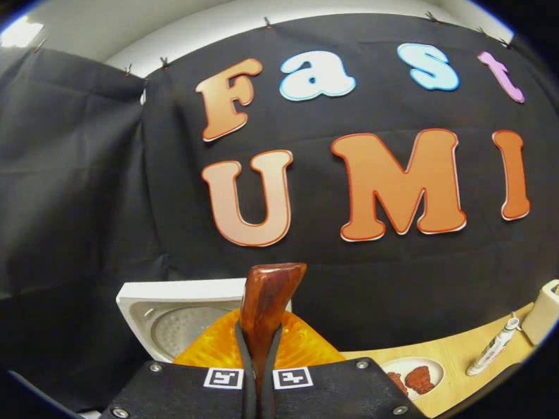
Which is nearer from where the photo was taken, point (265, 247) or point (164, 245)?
point (265, 247)

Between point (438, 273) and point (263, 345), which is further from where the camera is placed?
point (438, 273)

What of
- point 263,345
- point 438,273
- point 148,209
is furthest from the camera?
point 148,209

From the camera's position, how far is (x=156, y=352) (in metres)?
0.202

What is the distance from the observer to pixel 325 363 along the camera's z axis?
0.073 metres

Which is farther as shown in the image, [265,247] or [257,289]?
[265,247]

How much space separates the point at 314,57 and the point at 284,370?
816 millimetres

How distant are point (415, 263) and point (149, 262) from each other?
90.6cm

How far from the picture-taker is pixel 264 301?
9.8 cm

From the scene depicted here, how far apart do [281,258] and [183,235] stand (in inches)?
16.43

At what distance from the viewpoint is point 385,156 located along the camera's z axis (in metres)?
0.515

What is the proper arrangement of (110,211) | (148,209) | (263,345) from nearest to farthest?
(263,345) < (110,211) < (148,209)

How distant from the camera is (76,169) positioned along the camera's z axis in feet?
1.623

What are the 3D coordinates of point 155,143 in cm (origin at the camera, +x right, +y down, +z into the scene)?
(-52.7, -32.5, 81.3)

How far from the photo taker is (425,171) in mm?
476

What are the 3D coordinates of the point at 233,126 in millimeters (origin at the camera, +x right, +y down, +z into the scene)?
(-148, -318, 687)

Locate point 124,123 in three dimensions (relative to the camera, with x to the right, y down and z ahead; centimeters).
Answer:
(-67.0, -43.6, 73.5)

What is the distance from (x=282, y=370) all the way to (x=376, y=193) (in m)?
0.542

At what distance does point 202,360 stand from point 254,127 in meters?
0.701

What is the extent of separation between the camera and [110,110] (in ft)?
2.152

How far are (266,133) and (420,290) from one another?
69.2cm

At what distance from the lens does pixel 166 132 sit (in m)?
0.805

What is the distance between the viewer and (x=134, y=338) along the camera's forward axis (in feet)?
1.812
